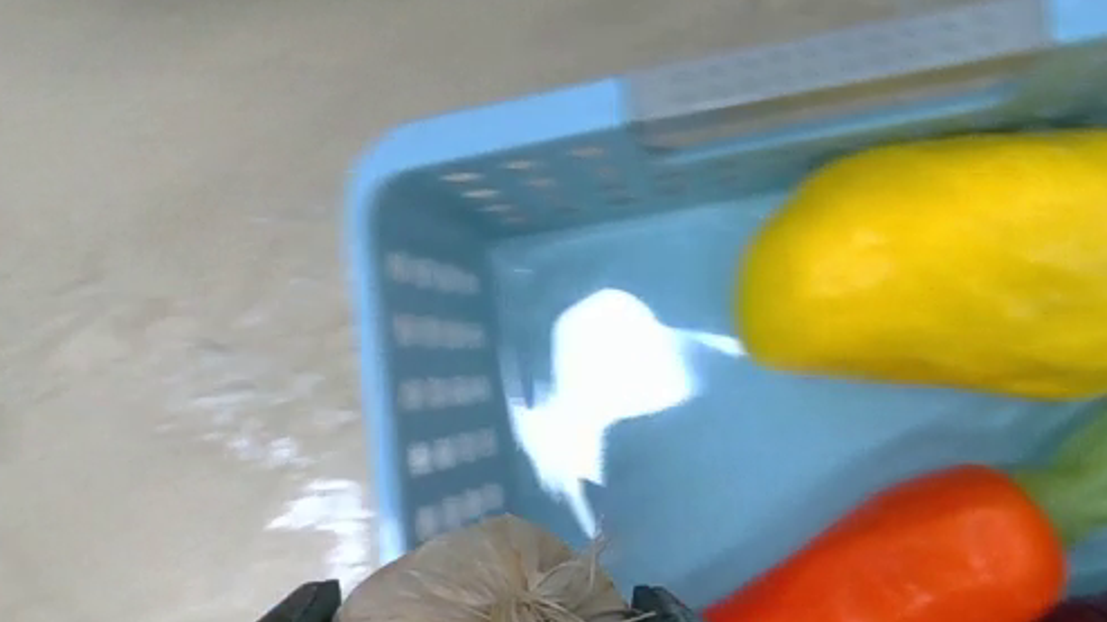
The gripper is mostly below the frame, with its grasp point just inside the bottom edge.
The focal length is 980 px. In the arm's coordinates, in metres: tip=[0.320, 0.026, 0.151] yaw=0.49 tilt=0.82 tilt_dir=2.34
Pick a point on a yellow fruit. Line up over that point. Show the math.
Yellow fruit: at (1051, 263)
Where the gripper would land: (489, 604)
Error right in the image ≈ 0.098 m
Error up in the image ≈ 0.059 m
Image right, in the arm's axes = (cos(yaw), sin(yaw)) = (cos(0.49), sin(0.49)) = (0.882, 0.471)
Image up, in the arm's axes = (-sin(yaw), cos(yaw)) = (-0.471, 0.882)
Move = error right · image right + error up · image up = 0.098 · (0.882, 0.471) + 0.059 · (-0.471, 0.882) = (0.059, 0.098) m
New position = tip + move = (0.320, 0.026) + (0.059, 0.098) = (0.379, 0.124) m
Length of the move = √(0.059² + 0.098²) = 0.114 m
Already lined up (within 0.02 m)? 0.114 ≥ 0.02, so no
